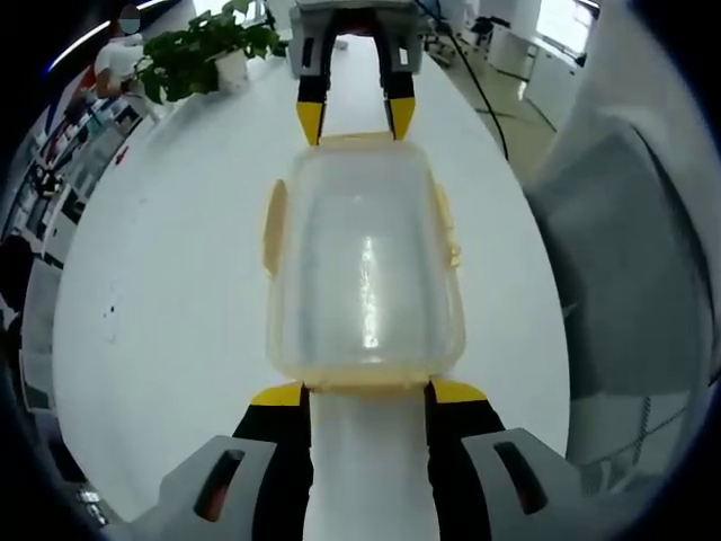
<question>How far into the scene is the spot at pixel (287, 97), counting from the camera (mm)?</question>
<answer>349</answer>
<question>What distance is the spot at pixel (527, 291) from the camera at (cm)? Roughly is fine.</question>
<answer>19</answer>
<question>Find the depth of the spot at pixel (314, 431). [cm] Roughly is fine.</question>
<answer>16</answer>
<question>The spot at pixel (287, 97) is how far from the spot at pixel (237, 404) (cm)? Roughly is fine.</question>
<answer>49</answer>
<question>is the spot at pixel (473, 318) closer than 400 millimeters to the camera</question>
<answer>Yep.</answer>
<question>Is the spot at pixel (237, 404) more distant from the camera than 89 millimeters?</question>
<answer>Yep.</answer>
